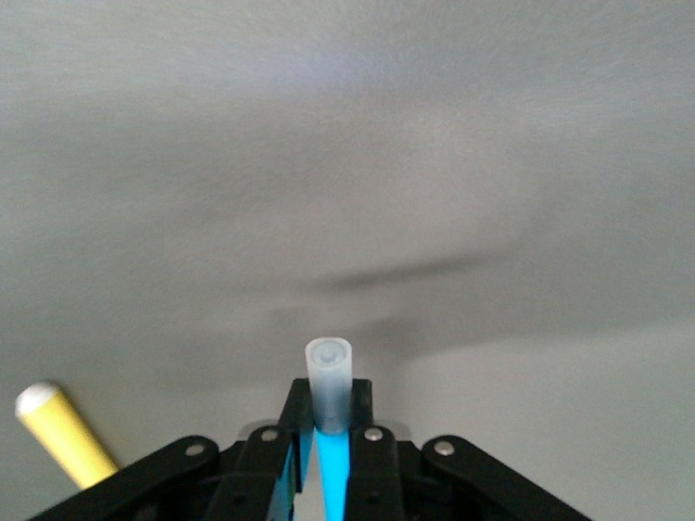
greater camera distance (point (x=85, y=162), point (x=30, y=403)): point (x=30, y=403)
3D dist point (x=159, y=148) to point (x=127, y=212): 3cm
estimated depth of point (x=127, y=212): 15cm
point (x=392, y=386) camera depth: 20cm
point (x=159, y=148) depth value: 14cm
